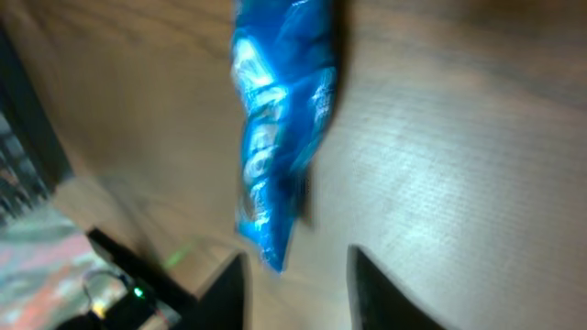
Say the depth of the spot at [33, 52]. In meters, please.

0.35

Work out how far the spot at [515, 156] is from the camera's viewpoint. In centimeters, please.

12

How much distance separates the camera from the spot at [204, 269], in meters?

0.38

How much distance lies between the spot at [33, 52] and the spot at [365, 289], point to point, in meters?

0.45

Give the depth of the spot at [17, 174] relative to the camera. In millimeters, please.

414

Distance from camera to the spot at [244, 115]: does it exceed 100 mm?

Yes.

